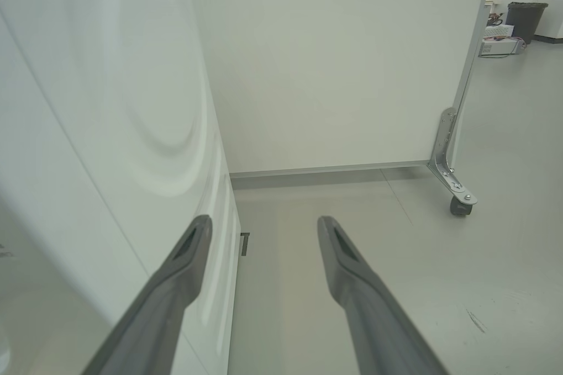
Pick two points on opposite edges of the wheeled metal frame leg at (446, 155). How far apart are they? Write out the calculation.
Real size: about 26.3 cm
Edges: (439, 123), (459, 215)
Apparent size = sqrt((459 - 439)^2 + (215 - 123)^2) = 94 px
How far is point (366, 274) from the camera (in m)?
0.080
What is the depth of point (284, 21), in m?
0.592
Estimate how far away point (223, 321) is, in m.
0.475
